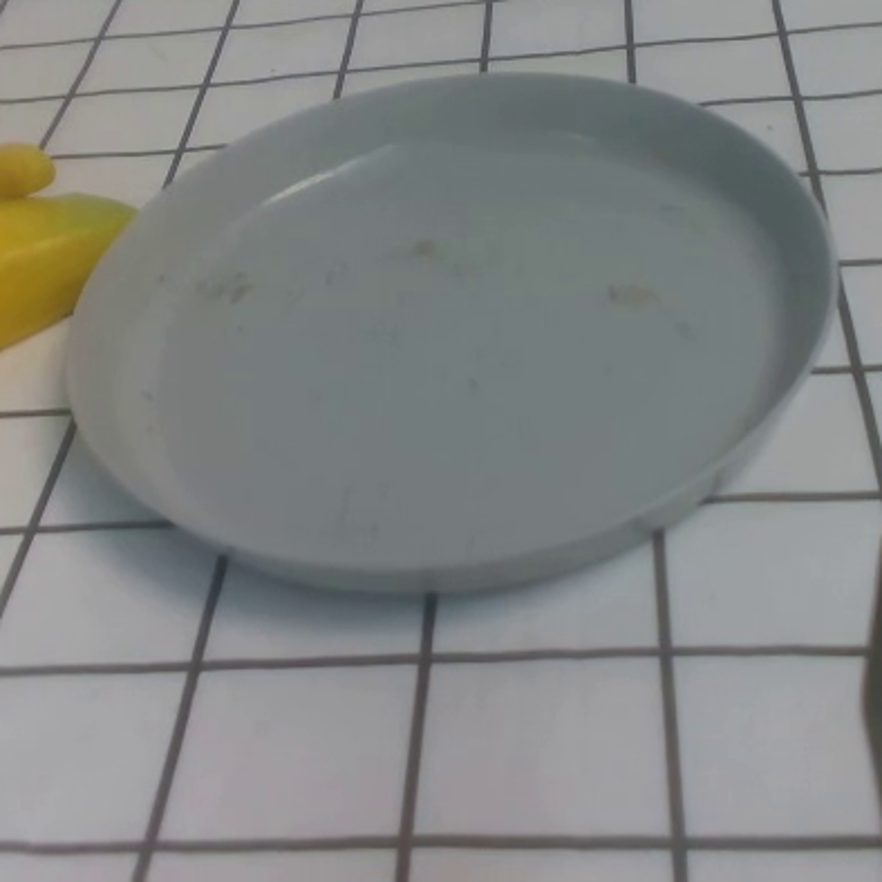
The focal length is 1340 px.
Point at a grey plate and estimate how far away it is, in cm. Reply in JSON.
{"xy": [451, 334], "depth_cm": 33.8}
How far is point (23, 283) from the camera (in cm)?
35.3
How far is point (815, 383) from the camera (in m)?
0.31
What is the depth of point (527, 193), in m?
0.38
